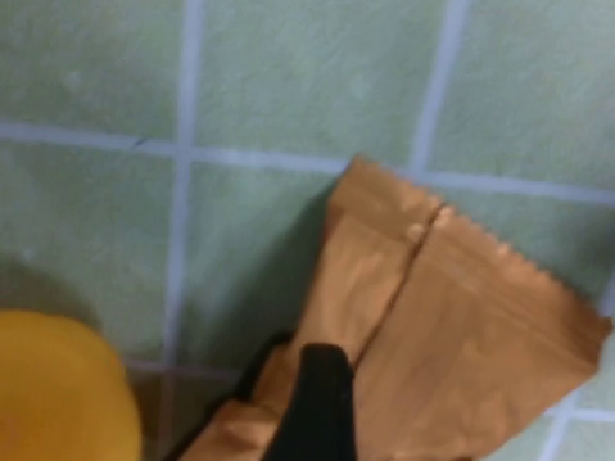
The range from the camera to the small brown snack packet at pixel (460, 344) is 0.153 meters.
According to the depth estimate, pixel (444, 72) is 0.137 meters from the camera.
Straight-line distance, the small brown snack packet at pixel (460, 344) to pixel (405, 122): 0.045 meters.
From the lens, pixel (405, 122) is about 0.141 meters away.
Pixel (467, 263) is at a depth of 0.147 meters.
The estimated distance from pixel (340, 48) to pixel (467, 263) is 0.046 meters.
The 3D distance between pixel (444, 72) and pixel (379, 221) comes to 0.029 meters.
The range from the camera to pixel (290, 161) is 0.146 meters.
